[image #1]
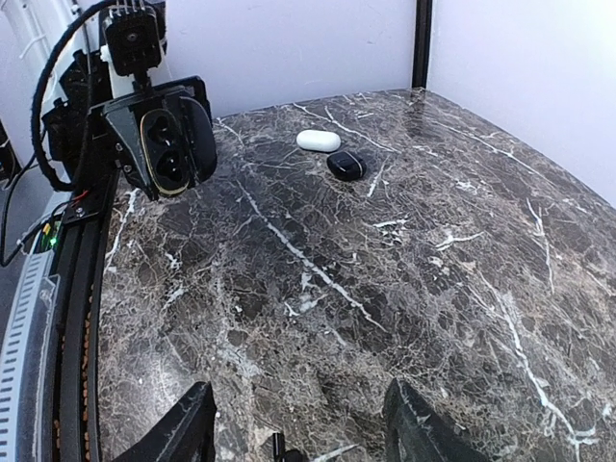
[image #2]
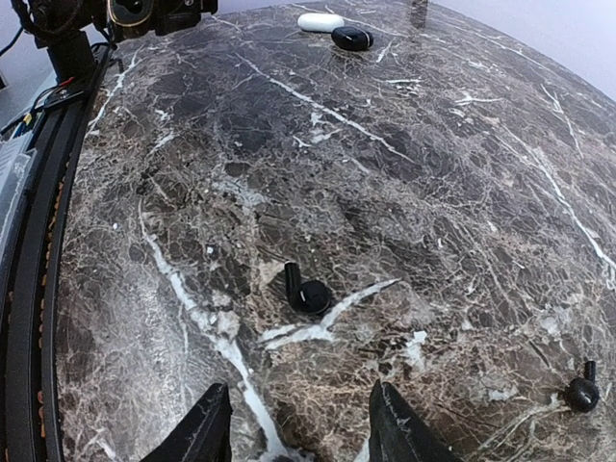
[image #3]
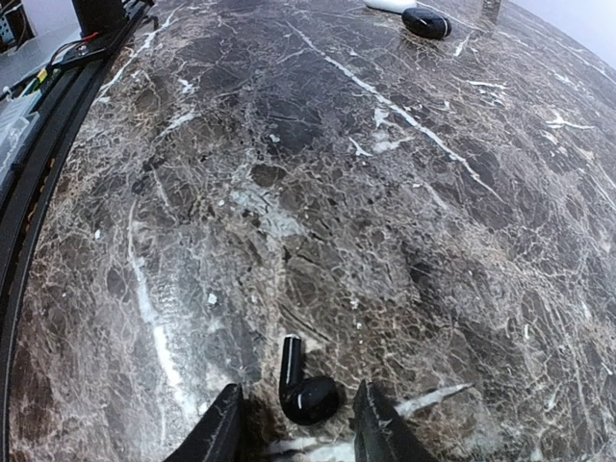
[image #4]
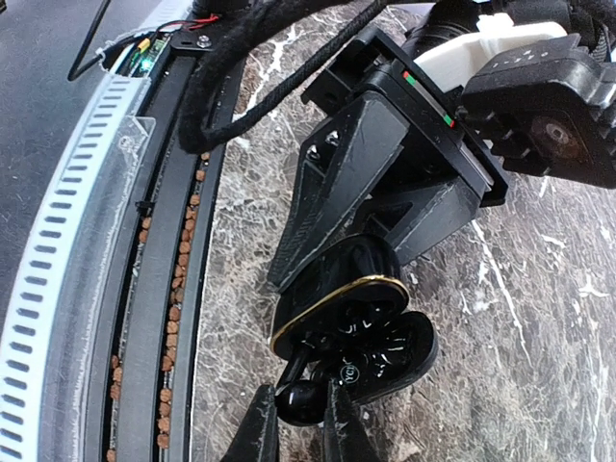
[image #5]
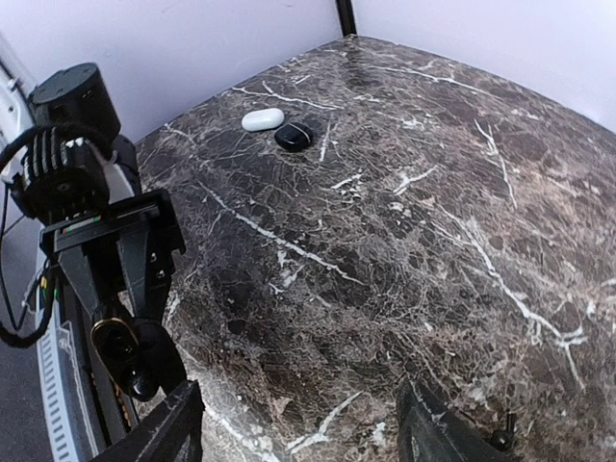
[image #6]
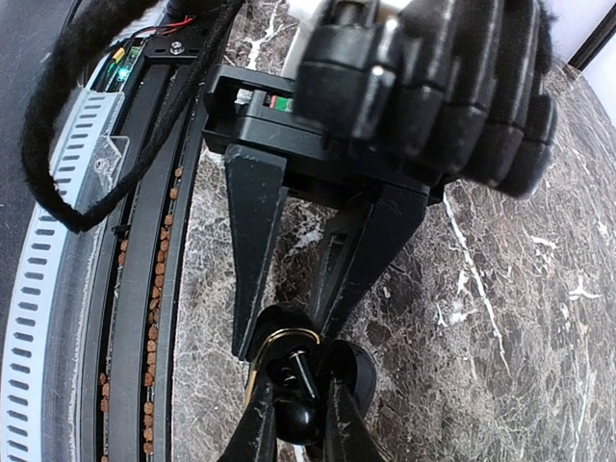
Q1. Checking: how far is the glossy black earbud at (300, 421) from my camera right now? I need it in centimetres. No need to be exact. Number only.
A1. 8

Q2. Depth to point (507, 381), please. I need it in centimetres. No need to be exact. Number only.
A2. 20

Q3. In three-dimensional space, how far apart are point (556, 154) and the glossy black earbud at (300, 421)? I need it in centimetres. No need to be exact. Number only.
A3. 43

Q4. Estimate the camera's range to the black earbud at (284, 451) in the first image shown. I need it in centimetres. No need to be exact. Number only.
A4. 18

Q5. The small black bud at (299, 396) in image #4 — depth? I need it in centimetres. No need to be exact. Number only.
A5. 9

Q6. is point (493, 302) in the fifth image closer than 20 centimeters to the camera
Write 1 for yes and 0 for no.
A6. 0

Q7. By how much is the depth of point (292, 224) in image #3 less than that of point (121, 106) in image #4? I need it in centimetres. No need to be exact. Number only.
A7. 9

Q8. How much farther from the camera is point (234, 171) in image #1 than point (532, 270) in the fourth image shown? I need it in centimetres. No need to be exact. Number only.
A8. 21

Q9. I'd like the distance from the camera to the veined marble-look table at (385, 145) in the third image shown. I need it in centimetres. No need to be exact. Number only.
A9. 17

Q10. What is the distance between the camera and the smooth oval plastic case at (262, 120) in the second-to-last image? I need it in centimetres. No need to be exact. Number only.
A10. 48

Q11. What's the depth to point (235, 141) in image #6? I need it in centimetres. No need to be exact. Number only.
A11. 10

